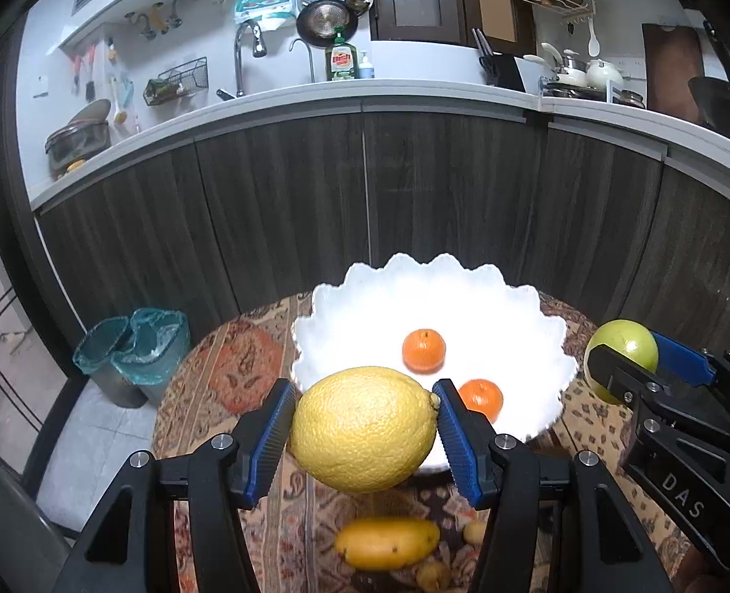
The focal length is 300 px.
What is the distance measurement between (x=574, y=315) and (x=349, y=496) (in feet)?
1.30

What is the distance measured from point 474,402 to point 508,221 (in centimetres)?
62.7

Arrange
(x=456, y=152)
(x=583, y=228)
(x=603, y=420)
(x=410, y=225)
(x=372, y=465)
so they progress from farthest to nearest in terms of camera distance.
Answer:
(x=410, y=225), (x=456, y=152), (x=583, y=228), (x=603, y=420), (x=372, y=465)

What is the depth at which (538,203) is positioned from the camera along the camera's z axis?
65.4cm

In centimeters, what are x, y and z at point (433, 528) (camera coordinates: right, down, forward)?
(4.9, 16.4, 16.1)

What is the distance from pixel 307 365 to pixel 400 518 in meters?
0.16

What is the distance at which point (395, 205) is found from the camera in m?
0.69

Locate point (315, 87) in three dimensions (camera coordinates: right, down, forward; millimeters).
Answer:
(-102, -436, 505)

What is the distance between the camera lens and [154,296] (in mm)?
793

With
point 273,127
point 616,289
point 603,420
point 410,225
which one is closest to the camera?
point 603,420

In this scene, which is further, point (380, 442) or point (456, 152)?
point (456, 152)

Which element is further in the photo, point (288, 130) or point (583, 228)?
point (288, 130)

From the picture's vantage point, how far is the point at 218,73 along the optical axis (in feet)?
2.80

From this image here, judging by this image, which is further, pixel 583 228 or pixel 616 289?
pixel 583 228

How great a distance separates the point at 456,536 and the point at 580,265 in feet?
1.89

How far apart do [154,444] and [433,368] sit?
31.7 centimetres

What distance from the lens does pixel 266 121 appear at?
21.80 inches

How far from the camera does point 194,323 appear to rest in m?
0.86

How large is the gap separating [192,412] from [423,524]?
0.842 ft

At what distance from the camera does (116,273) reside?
73.3 cm

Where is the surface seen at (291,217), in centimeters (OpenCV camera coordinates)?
(-17.7, -19.2, 69.3)

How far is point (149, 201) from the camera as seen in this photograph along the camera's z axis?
62.3 centimetres

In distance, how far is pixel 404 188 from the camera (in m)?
0.66
